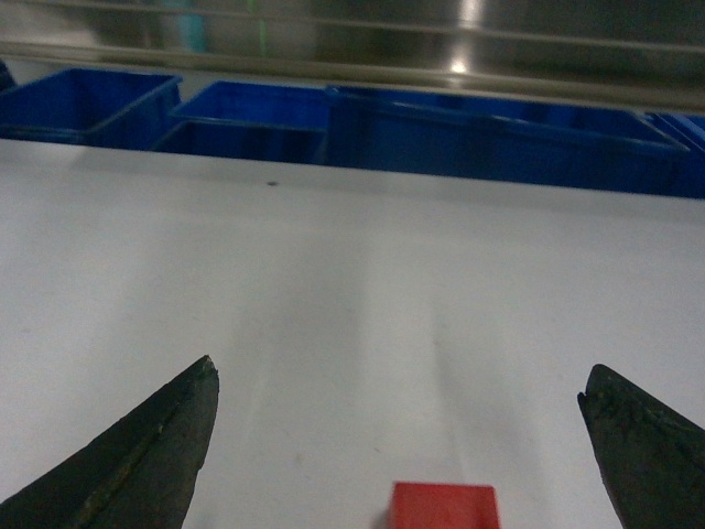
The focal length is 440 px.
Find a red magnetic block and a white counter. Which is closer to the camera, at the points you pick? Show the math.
Red magnetic block: pixel (443, 505), depth ≈ 13.8 cm
White counter: pixel (353, 285), depth ≈ 26.3 cm
Comparison: 13.8 < 26.3
Answer: red magnetic block
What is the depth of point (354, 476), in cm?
18.6
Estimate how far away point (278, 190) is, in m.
0.326
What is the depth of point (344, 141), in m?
0.584
